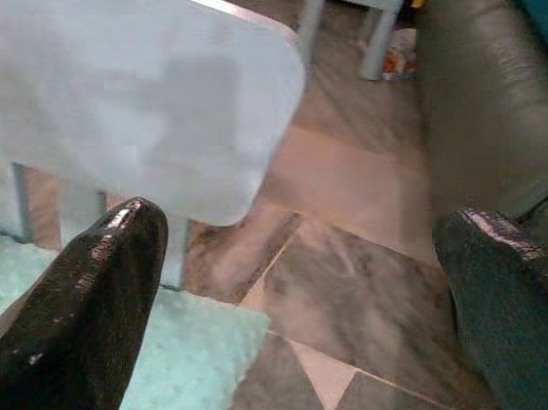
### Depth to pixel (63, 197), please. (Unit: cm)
It's roughly 37.3cm from the lens.

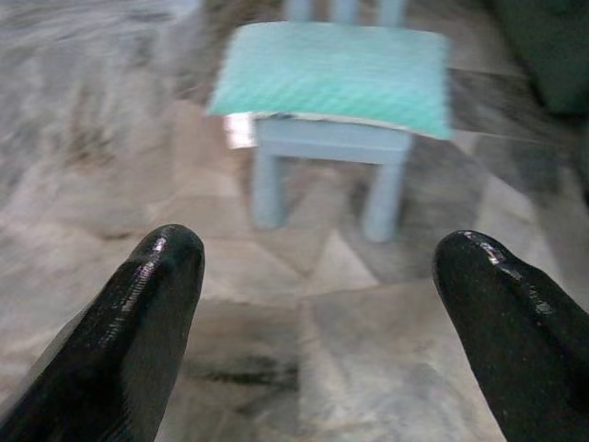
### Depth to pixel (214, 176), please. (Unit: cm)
It's roughly 96.1cm from the lens.

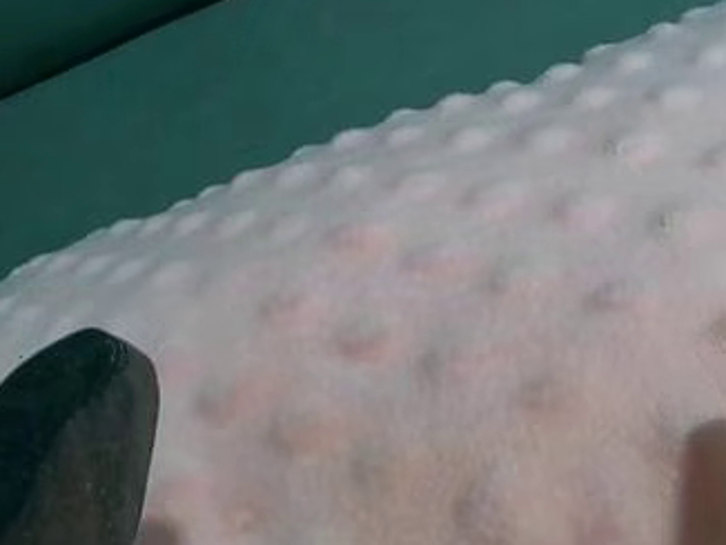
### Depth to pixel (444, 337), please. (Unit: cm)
It's roughly 14.2cm from the lens.

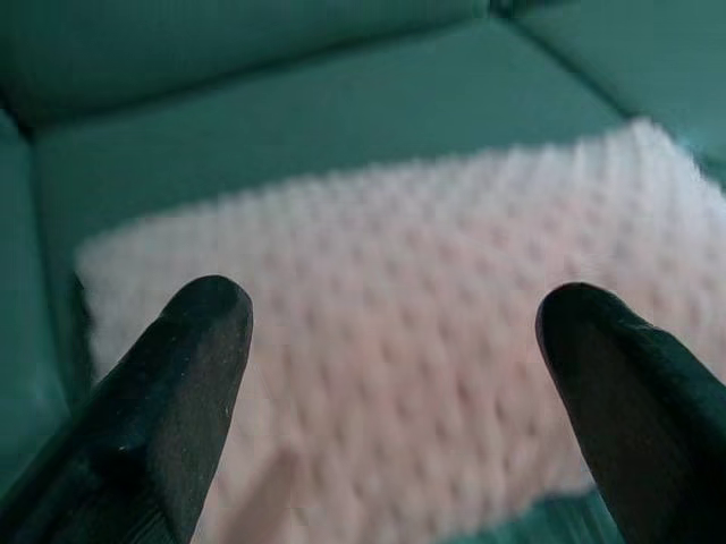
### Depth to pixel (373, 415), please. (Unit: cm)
It's roughly 21.7cm from the lens.

